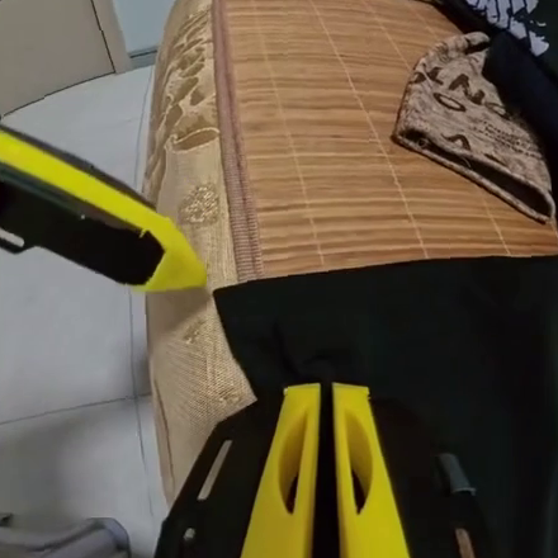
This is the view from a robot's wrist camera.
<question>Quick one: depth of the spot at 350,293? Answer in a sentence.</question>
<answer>The distance between the lens and the spot at 350,293 is 0.174 metres.</answer>
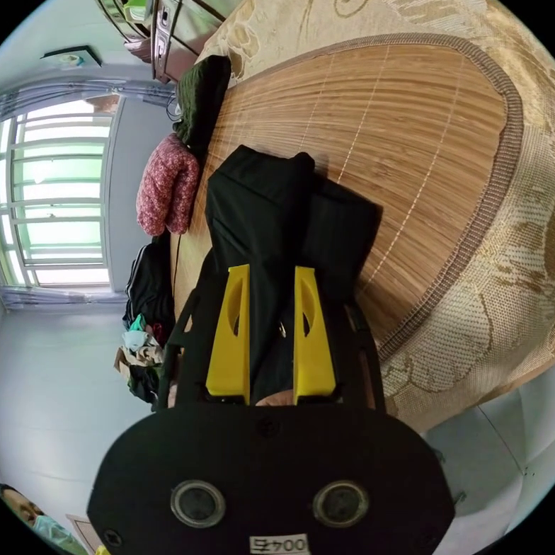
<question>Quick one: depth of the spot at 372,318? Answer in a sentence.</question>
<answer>The distance between the lens and the spot at 372,318 is 0.136 metres.</answer>
